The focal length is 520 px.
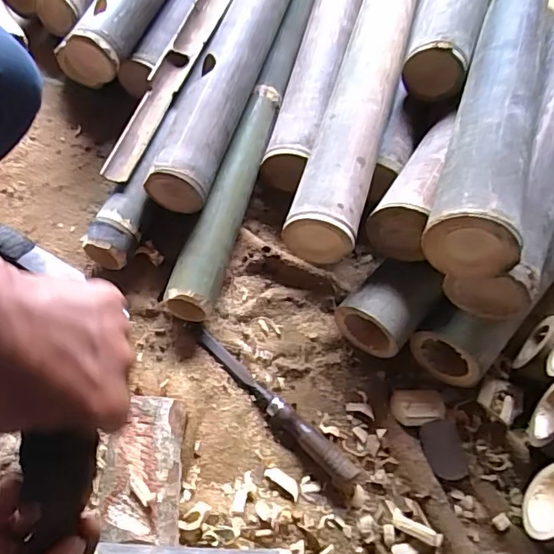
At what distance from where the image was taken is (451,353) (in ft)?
2.012

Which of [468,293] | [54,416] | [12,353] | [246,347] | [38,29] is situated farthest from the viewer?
[38,29]

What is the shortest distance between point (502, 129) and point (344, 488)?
0.381 m

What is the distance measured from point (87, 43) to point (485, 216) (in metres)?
0.489

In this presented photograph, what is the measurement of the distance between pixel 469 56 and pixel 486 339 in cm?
34.8

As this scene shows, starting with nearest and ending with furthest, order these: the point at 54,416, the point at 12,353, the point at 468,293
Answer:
the point at 12,353
the point at 54,416
the point at 468,293

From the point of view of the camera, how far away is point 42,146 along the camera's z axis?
2.226ft

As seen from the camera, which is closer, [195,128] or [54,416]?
[54,416]

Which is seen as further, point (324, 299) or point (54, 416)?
point (324, 299)

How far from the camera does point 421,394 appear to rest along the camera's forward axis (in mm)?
611

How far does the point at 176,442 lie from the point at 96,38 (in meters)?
0.484

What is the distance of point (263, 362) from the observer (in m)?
0.603

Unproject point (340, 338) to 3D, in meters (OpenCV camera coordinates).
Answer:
(0.066, 0.071, 0.631)

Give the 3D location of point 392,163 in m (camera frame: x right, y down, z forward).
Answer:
(0.131, -0.139, 0.668)

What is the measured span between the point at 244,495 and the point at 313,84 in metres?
0.513

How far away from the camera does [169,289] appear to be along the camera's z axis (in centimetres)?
56.8

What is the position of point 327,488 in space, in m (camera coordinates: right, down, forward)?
(0.045, 0.218, 0.559)

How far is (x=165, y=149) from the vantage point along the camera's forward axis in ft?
1.933

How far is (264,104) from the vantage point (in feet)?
2.338

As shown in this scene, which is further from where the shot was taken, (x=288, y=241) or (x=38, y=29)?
(x=38, y=29)

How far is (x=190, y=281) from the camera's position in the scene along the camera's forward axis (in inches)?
22.41

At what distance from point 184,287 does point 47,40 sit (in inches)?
19.93

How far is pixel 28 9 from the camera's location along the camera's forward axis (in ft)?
2.408
